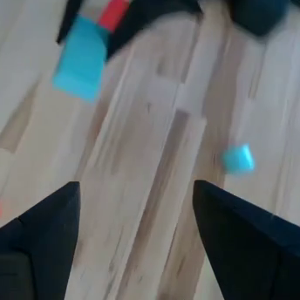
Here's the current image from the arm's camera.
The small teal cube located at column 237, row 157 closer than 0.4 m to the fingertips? Yes.
